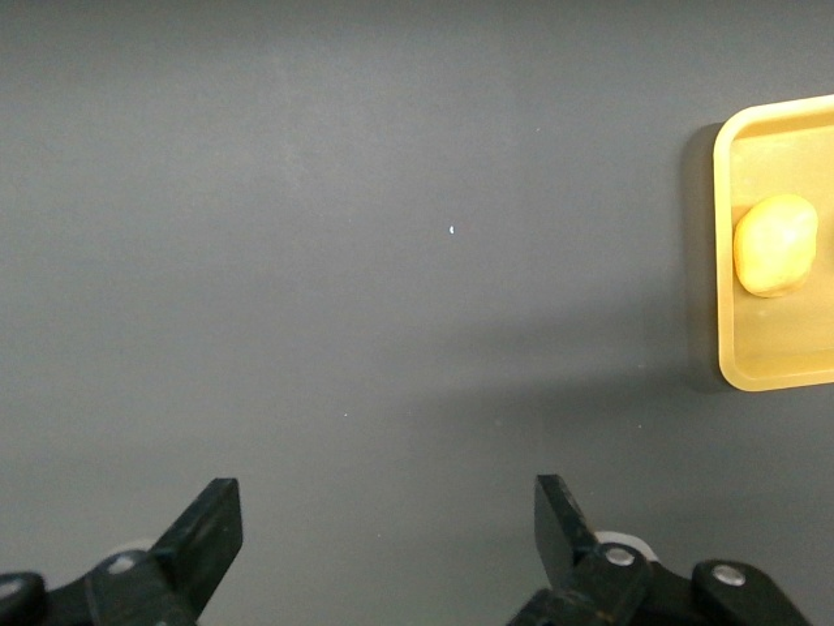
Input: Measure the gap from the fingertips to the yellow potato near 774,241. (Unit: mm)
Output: 437
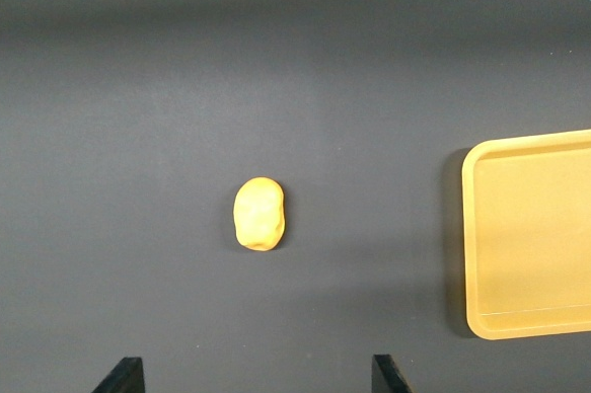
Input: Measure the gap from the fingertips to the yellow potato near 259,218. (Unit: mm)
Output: 329
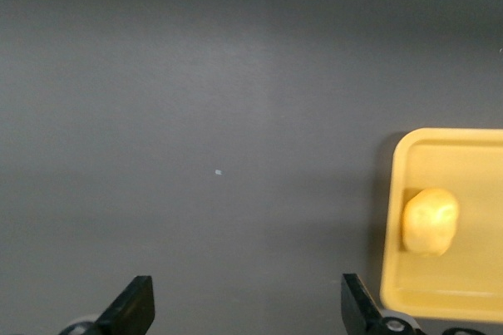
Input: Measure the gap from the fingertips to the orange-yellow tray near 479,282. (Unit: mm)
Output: 441
